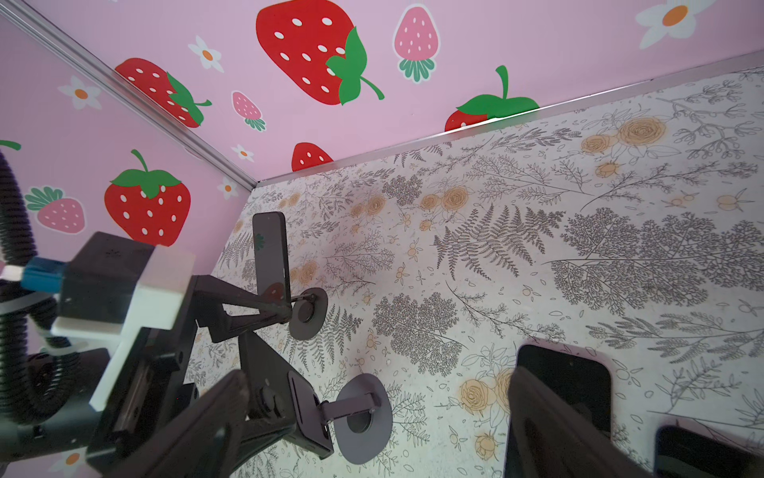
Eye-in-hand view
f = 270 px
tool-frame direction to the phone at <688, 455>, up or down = down
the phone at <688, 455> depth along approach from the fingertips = 4.2 cm
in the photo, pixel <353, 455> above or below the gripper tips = below
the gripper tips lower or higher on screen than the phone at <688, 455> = higher
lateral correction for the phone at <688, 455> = 21.7 cm to the right
